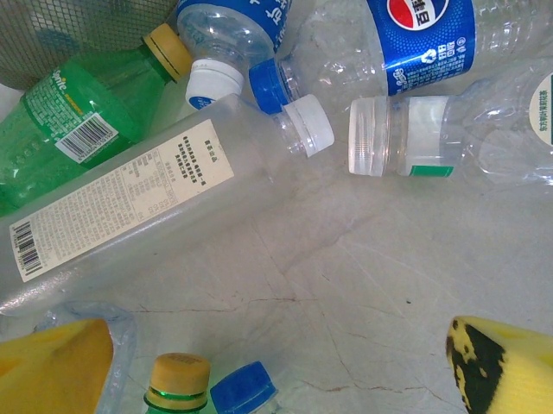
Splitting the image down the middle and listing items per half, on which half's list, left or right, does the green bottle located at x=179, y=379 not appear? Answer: right
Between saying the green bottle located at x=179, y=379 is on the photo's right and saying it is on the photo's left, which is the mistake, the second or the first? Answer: the first
